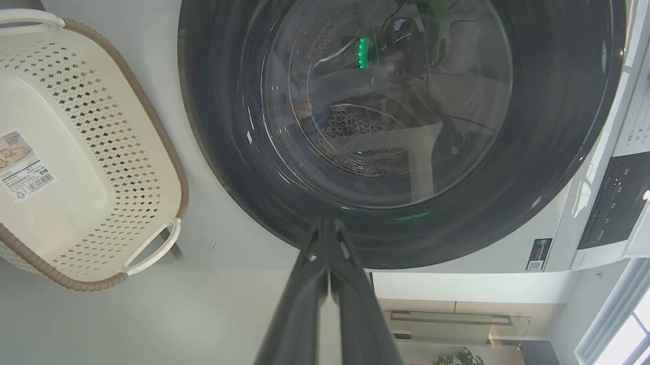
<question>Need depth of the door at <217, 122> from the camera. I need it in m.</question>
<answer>roughly 0.344 metres</answer>
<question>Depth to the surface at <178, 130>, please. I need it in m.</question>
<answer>roughly 0.401 metres</answer>
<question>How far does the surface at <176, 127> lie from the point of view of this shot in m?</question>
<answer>roughly 0.398 metres</answer>
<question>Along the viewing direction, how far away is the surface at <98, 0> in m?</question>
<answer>roughly 0.308 metres</answer>
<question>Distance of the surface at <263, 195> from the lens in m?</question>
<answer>roughly 0.393 metres</answer>
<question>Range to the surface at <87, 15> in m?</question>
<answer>roughly 0.313 metres</answer>
